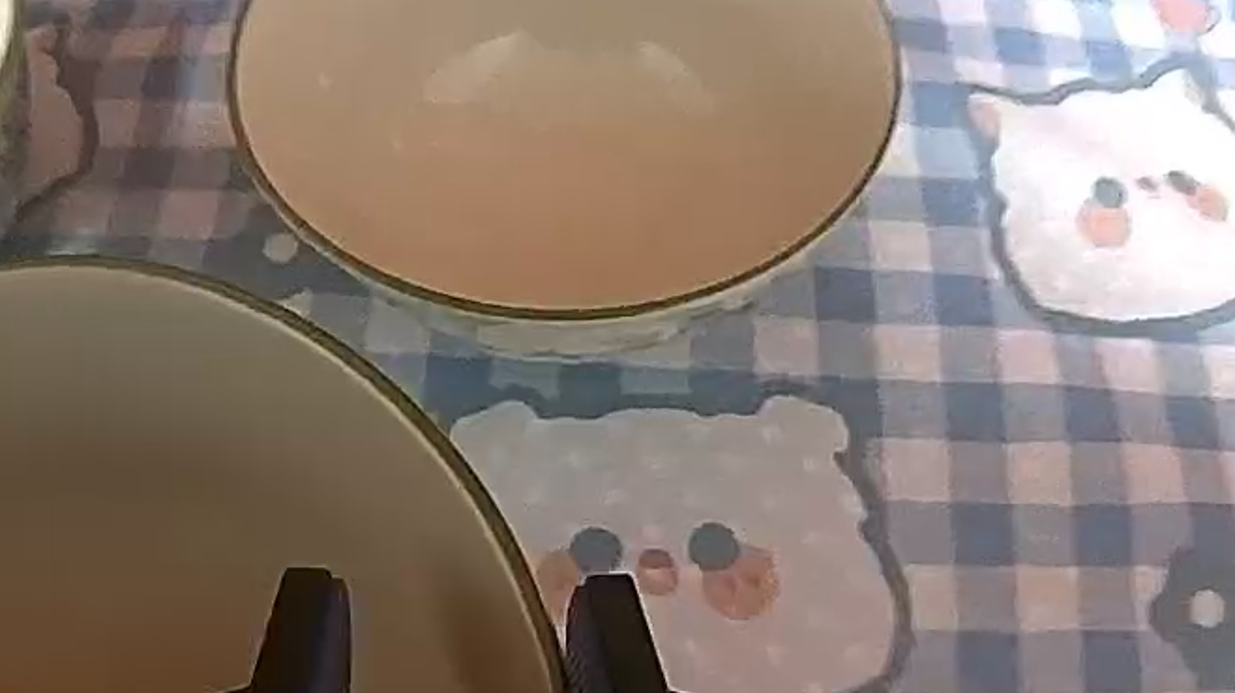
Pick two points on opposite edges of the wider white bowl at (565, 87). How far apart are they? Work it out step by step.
Actual span ≈ 12.7 cm
Edges: (231, 75), (900, 75)
Apparent span = 900 - 231 = 669 px
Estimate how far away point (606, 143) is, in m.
0.251
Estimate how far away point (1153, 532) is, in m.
0.221
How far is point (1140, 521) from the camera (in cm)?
22.3
